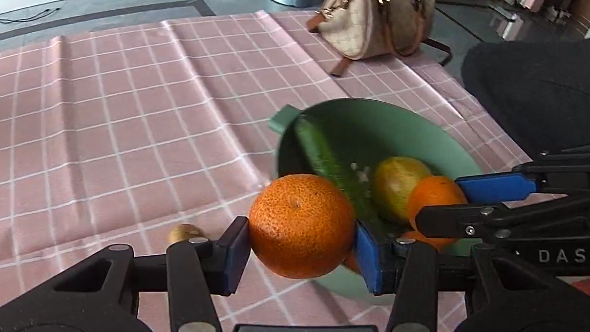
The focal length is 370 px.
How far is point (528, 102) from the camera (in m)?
0.489
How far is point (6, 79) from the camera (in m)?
0.340
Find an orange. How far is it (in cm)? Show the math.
Location: (302, 219)
Endpoints: (249, 226), (355, 226)
Apparent span = 355 - 249 = 106 px
Real span ≈ 4.0 cm
Distance from the camera = focal length × real span / apparent span = 370 × 4.0 / 106 = 14.0 cm
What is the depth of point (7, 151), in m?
0.276
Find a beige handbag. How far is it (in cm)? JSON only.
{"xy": [372, 14], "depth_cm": 49.5}
